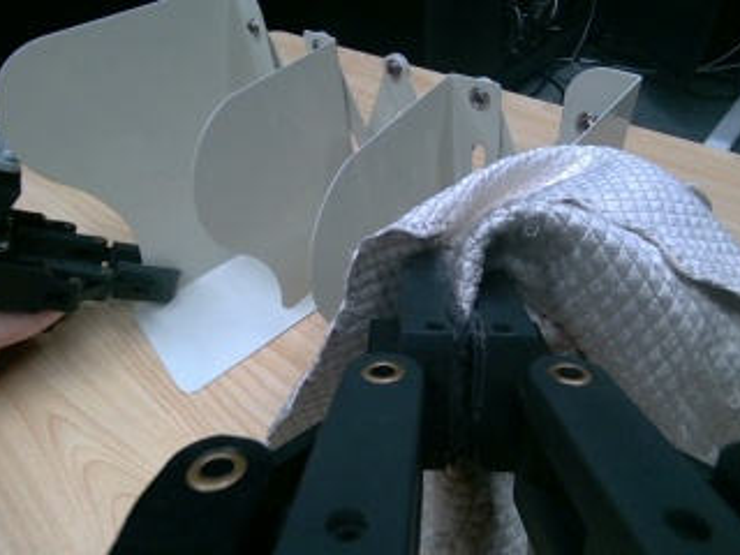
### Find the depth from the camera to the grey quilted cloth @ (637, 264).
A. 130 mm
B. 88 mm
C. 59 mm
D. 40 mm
B

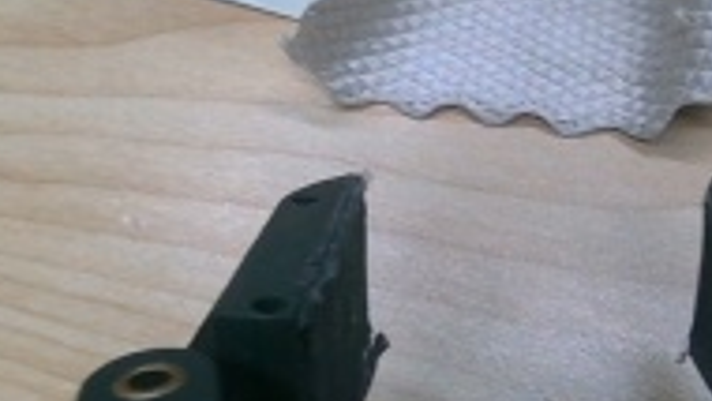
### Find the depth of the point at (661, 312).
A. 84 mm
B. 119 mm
B

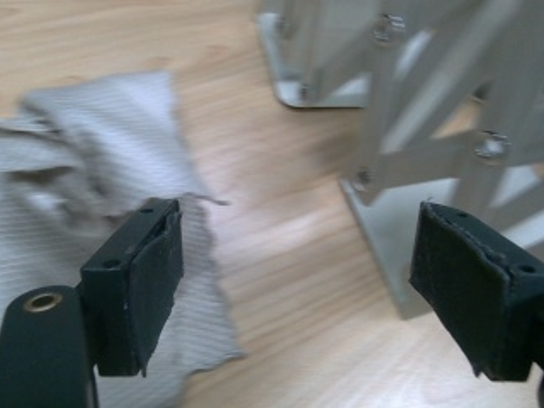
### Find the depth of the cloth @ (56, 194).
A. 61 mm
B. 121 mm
B

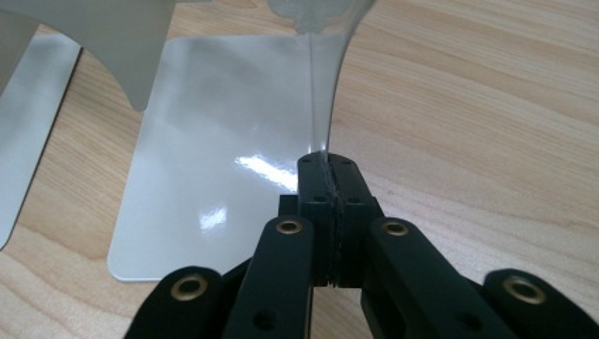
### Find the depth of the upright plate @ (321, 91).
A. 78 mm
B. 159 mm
B

